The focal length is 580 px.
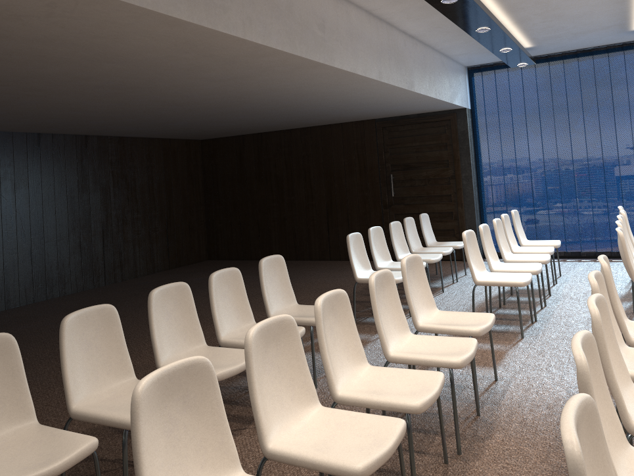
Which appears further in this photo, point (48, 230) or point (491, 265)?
point (48, 230)

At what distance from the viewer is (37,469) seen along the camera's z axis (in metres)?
2.33

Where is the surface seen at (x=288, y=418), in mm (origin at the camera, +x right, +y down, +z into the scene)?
(-121, 742, 2549)

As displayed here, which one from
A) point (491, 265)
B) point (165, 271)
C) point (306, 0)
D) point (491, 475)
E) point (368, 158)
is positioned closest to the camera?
point (491, 475)

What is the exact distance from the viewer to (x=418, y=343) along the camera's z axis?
11.8 feet

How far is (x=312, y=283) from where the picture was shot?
27.9 feet

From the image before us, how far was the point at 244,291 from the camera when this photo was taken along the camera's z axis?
4.27 m

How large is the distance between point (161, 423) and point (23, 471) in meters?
0.75

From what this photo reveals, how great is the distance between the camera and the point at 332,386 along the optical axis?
284cm

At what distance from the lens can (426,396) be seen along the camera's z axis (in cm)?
275

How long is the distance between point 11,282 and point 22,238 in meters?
0.61

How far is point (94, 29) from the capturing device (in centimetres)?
326

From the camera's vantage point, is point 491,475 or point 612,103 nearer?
point 491,475

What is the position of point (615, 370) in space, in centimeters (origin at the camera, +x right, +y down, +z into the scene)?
(129, 56, 260)

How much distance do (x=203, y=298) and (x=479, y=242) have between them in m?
4.46

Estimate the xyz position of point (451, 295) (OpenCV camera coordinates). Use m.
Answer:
(1.59, 0.67, 7.01)

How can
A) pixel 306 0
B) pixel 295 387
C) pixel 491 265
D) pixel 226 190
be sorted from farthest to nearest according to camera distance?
pixel 226 190 → pixel 491 265 → pixel 306 0 → pixel 295 387

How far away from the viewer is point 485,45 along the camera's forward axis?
6553 millimetres

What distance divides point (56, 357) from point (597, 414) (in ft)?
16.8

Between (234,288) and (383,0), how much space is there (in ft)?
10.1

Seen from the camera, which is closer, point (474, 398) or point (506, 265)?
point (474, 398)

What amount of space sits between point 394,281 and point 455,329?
1.69 feet

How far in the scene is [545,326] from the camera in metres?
5.44
